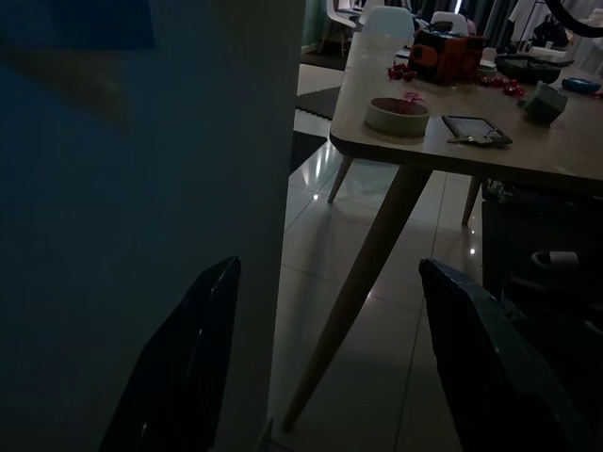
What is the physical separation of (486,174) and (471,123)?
11.7 cm

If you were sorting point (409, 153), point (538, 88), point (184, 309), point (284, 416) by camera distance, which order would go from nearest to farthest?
1. point (184, 309)
2. point (409, 153)
3. point (538, 88)
4. point (284, 416)

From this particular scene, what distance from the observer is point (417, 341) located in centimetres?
106.3

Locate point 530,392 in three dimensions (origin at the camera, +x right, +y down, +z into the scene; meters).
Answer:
(0.039, 0.028, 0.062)

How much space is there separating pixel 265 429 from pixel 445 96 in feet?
2.457

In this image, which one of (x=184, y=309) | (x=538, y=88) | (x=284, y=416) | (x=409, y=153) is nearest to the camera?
(x=184, y=309)

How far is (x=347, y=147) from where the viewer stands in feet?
1.543

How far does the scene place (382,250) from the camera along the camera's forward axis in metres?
0.588

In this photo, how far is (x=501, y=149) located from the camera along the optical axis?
0.498 metres

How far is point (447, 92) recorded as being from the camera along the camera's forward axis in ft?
2.335

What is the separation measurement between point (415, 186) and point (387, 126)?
0.355 feet

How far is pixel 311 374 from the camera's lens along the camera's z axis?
759 millimetres

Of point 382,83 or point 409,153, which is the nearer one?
point 409,153

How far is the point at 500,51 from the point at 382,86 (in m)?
0.601

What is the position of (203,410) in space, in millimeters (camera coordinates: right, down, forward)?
(-20, 36, 74)

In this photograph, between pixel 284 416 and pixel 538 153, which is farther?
pixel 284 416

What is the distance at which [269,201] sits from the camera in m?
0.452

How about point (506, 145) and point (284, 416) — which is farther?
point (284, 416)

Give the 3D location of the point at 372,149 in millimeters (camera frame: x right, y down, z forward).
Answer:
(89, -97, 471)

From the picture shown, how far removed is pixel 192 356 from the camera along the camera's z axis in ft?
0.232

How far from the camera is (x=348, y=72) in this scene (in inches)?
30.67

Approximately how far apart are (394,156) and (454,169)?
0.256 ft
